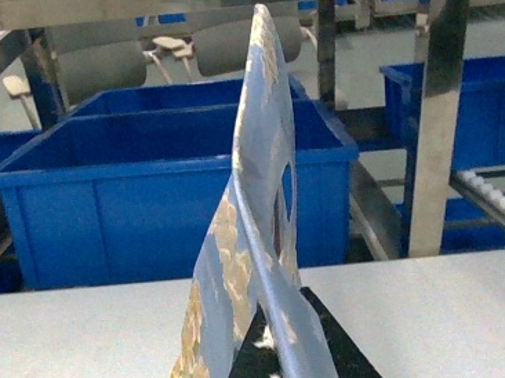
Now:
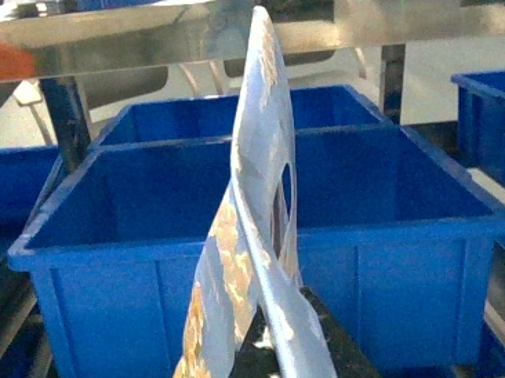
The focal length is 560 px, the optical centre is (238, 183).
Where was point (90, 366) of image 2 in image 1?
[47, 269]
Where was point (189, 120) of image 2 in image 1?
[154, 100]
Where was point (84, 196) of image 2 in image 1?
[52, 150]
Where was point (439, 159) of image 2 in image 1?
[327, 118]
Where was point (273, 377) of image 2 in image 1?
on the gripper
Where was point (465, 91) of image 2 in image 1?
[388, 79]
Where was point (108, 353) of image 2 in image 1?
[61, 258]
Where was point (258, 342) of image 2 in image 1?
on the gripper
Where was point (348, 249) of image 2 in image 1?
hidden
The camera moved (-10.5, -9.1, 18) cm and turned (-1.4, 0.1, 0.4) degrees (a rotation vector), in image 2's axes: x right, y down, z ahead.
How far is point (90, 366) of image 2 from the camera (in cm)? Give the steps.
Match in image 1: (47, 269)
Lens distortion: small
With the camera's turn undone = (47, 269) rotated by (1.4, -0.1, -0.4) degrees = (47, 256)
Parallax in y = 256 - 366 = -110 px
Pixels from centre = 256 - 183 = 73 px
Depth = (focal length * move down - pixels from centre * move ahead) / parallax = (560 * (-9.1) - 73 * 18) / (-110) = (-5096 - 1314) / (-110) = -6410 / (-110) = 58.3 cm
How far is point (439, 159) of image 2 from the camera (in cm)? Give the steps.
Match in image 1: (327, 118)
Lens distortion: small
With the camera's turn undone = (327, 118) rotated by (1.4, -0.1, -0.4) degrees = (326, 103)
Parallax in x = 326 - 439 = -113 px
Pixels from centre = 326 - 238 = 88 px
Depth = (focal length * move right - pixels from centre * move ahead) / parallax = (560 * (-10.5) - 88 * 18) / (-113) = (-5880 - 1584) / (-113) = -7464 / (-113) = 66.1 cm
